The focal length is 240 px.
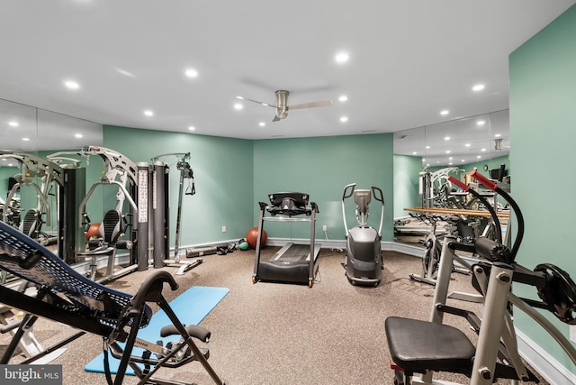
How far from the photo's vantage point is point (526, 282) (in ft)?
3.44

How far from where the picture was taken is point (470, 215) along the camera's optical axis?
3945 mm

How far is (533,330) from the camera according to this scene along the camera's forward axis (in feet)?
6.46

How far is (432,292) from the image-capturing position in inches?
126

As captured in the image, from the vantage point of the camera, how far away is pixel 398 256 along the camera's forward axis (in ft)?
16.5

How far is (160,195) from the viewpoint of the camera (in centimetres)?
429

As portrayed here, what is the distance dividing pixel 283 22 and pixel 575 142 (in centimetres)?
231

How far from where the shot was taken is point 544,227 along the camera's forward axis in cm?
192

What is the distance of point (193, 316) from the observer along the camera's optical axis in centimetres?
263

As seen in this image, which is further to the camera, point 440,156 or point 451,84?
point 440,156

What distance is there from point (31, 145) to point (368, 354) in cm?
510

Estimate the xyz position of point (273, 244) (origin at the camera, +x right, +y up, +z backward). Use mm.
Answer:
(-375, -1318, -6090)

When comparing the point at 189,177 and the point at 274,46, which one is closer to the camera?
the point at 274,46

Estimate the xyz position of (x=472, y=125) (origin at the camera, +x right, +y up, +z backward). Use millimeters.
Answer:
(3385, 1219, -4414)

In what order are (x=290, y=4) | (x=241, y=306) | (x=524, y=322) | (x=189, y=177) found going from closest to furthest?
(x=290, y=4)
(x=524, y=322)
(x=241, y=306)
(x=189, y=177)

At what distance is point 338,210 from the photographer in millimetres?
5773

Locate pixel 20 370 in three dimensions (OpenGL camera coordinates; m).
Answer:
(-1.35, -0.89, -1.21)

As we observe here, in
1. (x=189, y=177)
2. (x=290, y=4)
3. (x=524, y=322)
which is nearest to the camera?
(x=290, y=4)

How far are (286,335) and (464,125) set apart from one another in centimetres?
477

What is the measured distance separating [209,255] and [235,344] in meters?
3.22

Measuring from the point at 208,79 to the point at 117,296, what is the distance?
253cm

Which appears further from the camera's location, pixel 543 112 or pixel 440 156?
pixel 440 156

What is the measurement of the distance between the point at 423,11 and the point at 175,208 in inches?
198
